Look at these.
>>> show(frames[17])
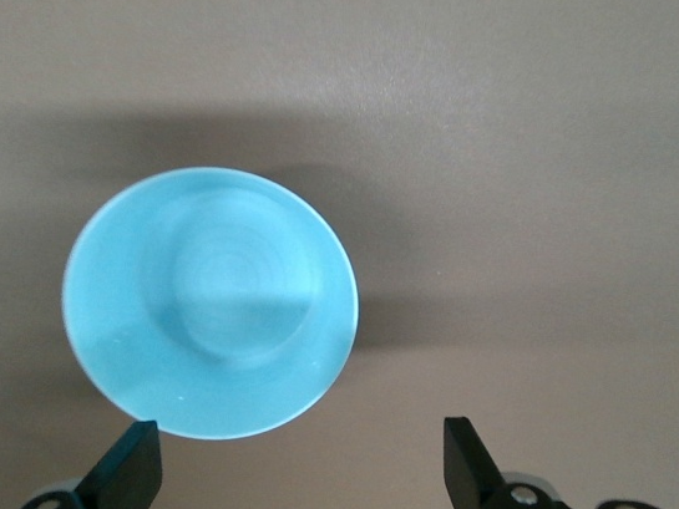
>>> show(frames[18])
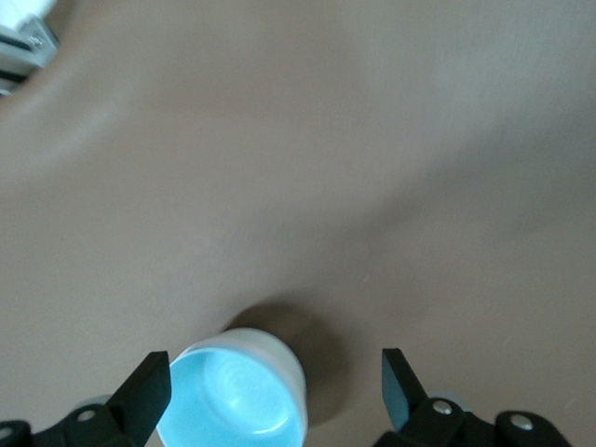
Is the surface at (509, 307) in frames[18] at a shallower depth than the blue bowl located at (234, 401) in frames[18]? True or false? true
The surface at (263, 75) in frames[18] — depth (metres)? Its depth is about 0.276 m.
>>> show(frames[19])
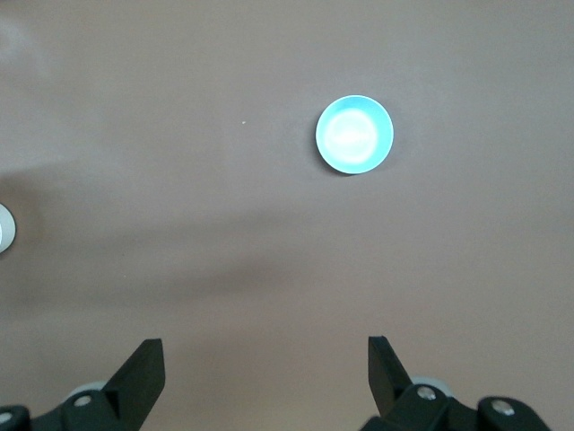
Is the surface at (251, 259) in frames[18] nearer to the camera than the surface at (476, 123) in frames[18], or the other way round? The surface at (476, 123) in frames[18] is nearer the lens.
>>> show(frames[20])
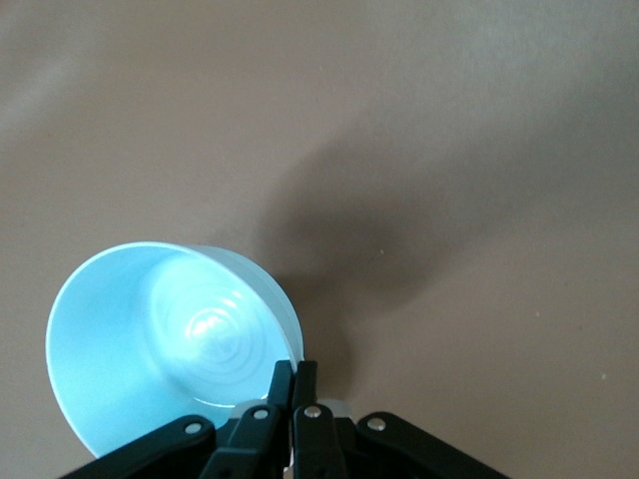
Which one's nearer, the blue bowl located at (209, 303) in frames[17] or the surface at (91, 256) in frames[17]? Pretty sure it's the surface at (91, 256) in frames[17].
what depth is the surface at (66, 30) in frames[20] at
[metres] Looks like 0.267 m.
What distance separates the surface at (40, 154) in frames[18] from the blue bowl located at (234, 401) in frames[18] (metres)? I get 0.286 m.
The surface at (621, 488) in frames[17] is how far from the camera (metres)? Around 0.286 m.
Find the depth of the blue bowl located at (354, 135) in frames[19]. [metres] Maybe 0.573 m.
